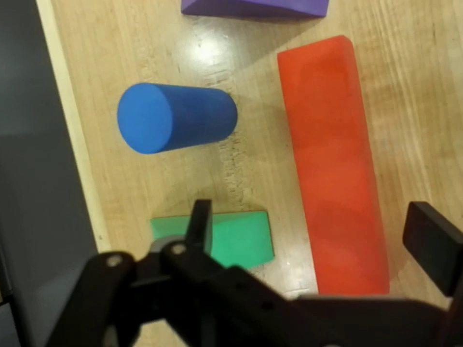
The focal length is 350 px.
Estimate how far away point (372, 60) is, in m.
0.21
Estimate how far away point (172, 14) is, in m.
0.26
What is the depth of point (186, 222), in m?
0.25
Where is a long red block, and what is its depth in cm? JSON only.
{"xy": [319, 77], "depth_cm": 18.3}
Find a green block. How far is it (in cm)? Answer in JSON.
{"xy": [242, 248], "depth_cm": 24.7}
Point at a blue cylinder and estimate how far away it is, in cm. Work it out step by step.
Location: (173, 117)
Edges: (177, 86), (177, 148)
Size in the image = 148 - 86 = 62 px
True size ~ 3.5 cm
Depth = focal length * true size / size in the image = 350 * 3.5 / 62 = 19.8 cm
